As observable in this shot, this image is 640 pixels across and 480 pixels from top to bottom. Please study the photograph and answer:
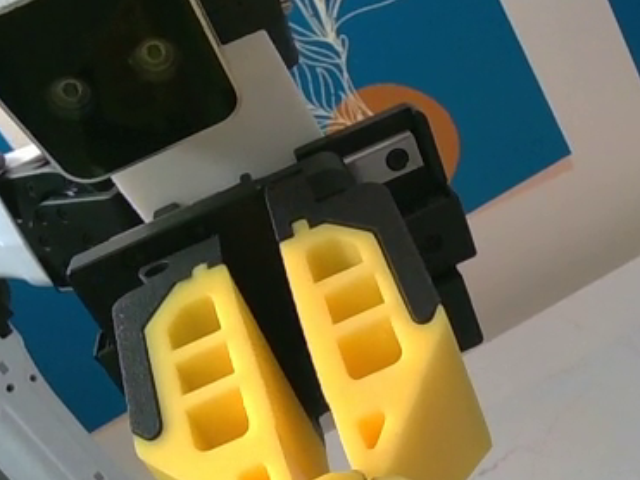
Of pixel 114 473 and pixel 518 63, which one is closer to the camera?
pixel 114 473

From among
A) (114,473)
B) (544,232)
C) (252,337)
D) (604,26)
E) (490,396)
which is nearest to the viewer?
(252,337)

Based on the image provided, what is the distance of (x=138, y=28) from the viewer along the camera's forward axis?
0.130 m

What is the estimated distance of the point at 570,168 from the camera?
789 mm

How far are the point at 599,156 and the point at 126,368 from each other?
76.0 centimetres

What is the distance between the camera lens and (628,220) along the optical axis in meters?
0.812

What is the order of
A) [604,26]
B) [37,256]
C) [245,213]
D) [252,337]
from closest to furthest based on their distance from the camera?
[252,337], [245,213], [37,256], [604,26]

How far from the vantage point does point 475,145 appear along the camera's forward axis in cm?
77.6

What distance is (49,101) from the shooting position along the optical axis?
13.5cm

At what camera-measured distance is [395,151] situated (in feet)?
0.566

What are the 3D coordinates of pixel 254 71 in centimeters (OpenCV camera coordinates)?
(-1.5, -3.8, 15.8)

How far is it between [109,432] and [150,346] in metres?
0.778

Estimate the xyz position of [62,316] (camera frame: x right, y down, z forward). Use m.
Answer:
(-0.297, 0.090, 0.802)

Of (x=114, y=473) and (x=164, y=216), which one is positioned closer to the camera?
(x=164, y=216)

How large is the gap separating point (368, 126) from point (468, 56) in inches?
24.44

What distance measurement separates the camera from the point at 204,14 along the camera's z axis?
0.135m

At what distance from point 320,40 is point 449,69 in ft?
0.479

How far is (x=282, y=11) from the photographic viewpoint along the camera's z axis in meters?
0.149

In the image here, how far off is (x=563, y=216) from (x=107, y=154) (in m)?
0.740

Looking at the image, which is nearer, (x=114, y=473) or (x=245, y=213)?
(x=245, y=213)

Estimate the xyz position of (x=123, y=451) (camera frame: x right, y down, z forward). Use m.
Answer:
(-0.246, 0.265, 0.856)

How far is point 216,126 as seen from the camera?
167mm

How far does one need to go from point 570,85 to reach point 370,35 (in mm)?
236
